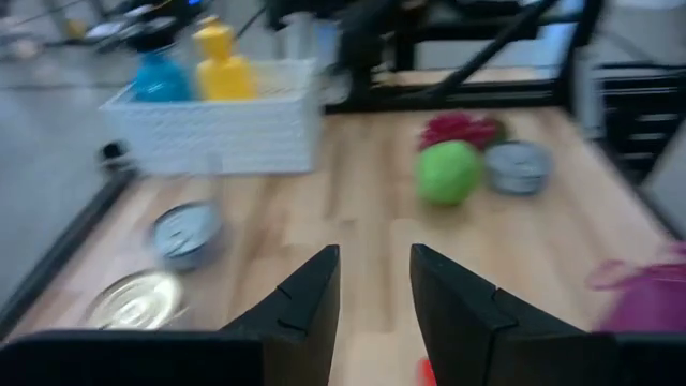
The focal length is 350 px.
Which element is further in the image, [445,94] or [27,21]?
[27,21]

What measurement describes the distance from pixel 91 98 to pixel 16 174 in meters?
1.084

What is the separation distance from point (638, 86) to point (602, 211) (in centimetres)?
35.4

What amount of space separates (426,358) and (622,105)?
1.985 feet

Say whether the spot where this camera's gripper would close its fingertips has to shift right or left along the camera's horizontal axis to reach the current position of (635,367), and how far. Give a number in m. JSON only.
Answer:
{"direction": "right", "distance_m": 0.020}

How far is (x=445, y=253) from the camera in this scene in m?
0.402

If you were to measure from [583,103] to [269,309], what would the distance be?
66.4cm

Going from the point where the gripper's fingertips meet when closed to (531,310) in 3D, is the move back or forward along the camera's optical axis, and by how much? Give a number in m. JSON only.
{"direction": "back", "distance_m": 0.045}

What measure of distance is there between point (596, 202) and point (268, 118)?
0.445 m

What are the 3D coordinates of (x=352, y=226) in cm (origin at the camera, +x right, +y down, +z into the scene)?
(0.8, 3.9, 44.4)

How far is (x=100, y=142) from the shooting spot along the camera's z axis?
94.48 inches

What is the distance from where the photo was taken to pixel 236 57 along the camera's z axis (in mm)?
513

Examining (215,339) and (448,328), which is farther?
(448,328)

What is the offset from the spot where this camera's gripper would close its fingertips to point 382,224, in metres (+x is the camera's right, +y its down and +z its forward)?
(0.036, 0.017, 0.334)

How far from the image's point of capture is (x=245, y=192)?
51.0cm

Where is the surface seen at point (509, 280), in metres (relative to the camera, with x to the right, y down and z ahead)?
(0.175, 0.090, 0.369)

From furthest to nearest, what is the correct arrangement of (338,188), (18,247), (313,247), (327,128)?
1. (18,247)
2. (327,128)
3. (338,188)
4. (313,247)

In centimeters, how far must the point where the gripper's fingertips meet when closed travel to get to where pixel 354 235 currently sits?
32.4

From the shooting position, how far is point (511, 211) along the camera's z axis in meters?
0.443

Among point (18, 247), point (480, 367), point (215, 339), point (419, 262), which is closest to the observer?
point (215, 339)

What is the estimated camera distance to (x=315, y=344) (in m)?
0.064

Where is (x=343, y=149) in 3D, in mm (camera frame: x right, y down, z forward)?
(-4, -77, 575)

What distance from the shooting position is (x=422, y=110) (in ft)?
2.136

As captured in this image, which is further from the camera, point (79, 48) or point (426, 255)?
point (79, 48)

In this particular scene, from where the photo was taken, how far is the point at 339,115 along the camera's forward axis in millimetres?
662

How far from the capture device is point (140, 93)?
0.522m

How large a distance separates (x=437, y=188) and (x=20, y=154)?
3000mm
